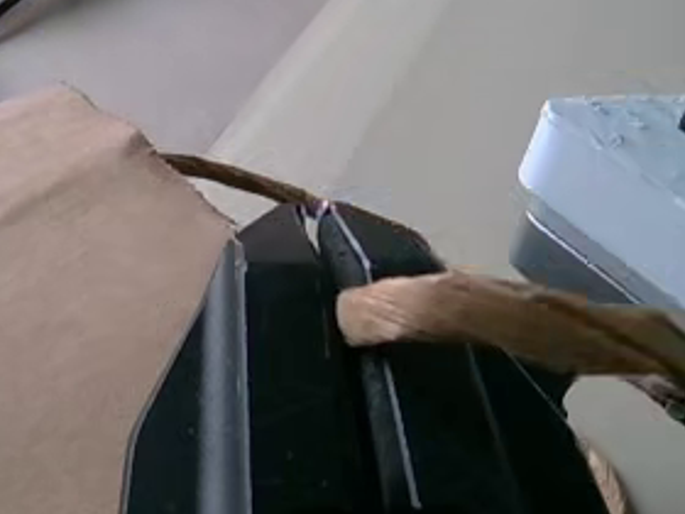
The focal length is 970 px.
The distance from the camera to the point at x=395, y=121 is 413 mm.
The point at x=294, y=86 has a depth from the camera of 440 mm.
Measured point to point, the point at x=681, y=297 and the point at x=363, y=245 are 56 mm apart.
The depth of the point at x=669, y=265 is 121 mm.
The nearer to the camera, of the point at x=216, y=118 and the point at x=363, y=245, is the point at x=363, y=245.
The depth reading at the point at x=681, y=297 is 120 mm.
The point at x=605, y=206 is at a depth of 128 mm.
